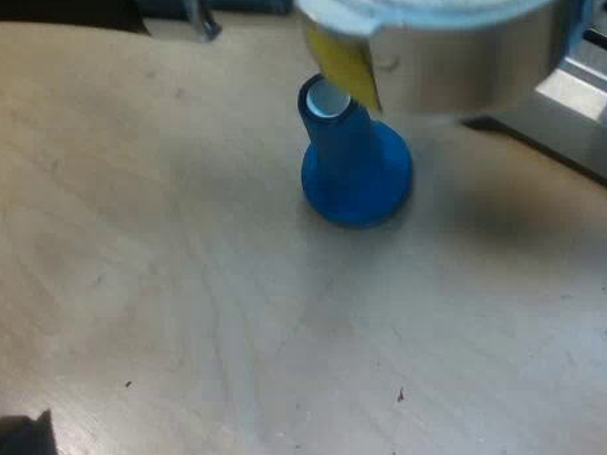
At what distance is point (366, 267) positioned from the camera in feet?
1.16

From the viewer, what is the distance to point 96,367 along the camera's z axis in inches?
14.28

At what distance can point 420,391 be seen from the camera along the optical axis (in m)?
0.32

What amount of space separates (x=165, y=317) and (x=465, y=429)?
142 millimetres

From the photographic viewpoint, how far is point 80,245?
15.39 inches

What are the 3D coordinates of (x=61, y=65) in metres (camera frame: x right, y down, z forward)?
(-0.126, -0.085, 0.439)

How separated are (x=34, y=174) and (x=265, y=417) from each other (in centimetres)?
17.6

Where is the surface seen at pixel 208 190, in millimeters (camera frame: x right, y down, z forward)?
(-45, -18, 387)

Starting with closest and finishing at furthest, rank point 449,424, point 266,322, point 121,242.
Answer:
point 449,424 < point 266,322 < point 121,242

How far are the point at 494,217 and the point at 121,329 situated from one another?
17.4 cm

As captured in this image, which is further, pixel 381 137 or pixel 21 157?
pixel 21 157

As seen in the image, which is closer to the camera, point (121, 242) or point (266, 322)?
point (266, 322)

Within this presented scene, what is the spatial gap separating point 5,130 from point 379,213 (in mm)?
205

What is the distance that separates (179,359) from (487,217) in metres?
0.15

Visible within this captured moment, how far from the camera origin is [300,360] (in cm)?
34.2

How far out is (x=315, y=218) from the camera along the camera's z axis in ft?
1.21

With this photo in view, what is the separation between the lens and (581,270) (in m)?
0.33

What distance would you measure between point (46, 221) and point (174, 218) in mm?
65

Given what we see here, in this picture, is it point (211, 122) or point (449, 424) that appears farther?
point (211, 122)

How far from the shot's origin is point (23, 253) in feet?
1.30

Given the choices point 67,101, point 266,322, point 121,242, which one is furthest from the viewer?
point 67,101

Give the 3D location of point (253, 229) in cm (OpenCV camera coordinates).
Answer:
(-2.3, 0.1, 37.3)

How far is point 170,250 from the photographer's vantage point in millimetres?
378
